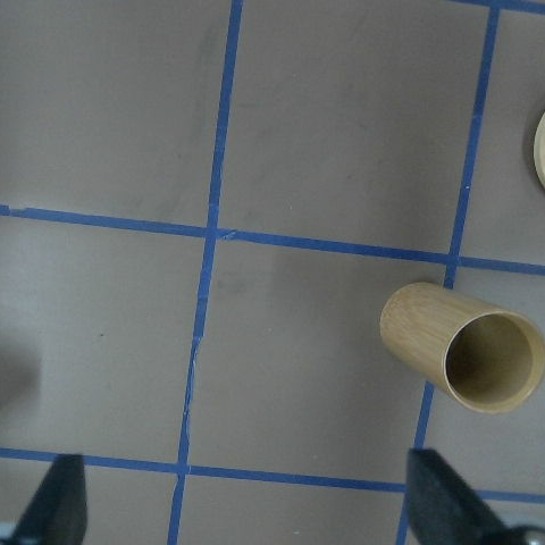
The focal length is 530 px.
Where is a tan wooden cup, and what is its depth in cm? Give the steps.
Position in the image: (477, 349)
Opposite edges: (380, 320), (541, 378)
Size in the image = √((541 - 380)² + (378 - 320)²) = 171 px
Real size ≈ 14.4 cm
Distance = focal length × real size / size in the image = 530 × 14.4 / 171 = 44.6 cm
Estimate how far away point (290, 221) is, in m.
0.505
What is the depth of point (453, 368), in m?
0.487
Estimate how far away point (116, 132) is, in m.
0.488
